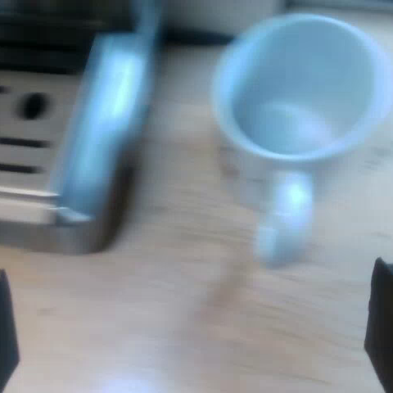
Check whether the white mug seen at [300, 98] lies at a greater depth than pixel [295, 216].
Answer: yep
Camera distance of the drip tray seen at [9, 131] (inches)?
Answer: It's 11.5 inches away.
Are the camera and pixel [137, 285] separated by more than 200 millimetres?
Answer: yep
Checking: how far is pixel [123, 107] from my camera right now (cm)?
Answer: The camera is 29.7 centimetres from pixel [123, 107].
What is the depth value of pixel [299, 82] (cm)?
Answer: About 29.8 centimetres from the camera.
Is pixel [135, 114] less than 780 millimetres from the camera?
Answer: yep
